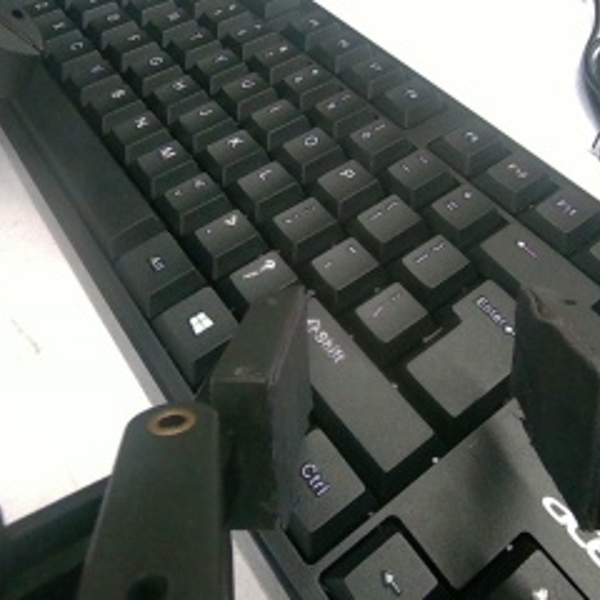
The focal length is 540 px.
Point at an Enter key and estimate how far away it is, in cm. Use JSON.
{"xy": [458, 371], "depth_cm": 12.4}
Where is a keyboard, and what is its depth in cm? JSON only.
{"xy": [248, 156], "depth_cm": 16.4}
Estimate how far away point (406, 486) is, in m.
0.115
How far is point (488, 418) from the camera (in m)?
0.122
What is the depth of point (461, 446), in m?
0.118
